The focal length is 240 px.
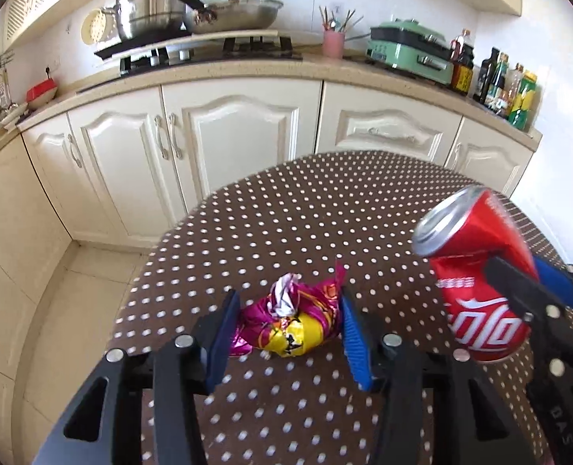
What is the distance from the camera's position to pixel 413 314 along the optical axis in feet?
0.487

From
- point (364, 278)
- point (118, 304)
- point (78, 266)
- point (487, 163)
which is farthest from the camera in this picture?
point (78, 266)

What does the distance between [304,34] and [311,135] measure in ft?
2.029

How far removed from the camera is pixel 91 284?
884 mm

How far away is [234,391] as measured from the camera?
111mm

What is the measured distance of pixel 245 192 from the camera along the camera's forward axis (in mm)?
233

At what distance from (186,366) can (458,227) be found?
128mm

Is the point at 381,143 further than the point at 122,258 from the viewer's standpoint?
No

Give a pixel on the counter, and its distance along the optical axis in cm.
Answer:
(324, 214), 21.5 cm

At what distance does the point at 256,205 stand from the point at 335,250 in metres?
0.084

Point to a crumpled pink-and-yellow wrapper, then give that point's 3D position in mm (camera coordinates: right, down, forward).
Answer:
(296, 322), at (4, 39, 99)

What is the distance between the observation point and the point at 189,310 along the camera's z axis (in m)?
0.144

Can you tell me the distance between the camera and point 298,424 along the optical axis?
0.099 meters

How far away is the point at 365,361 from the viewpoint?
69 mm

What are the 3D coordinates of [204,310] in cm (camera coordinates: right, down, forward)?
(-5.3, 5.0, 14.5)

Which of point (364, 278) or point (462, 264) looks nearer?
point (462, 264)

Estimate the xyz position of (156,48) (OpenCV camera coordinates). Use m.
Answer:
(-0.414, -0.589, 0.523)

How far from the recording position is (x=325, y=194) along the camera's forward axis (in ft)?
0.775

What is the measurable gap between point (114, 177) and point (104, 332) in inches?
24.85
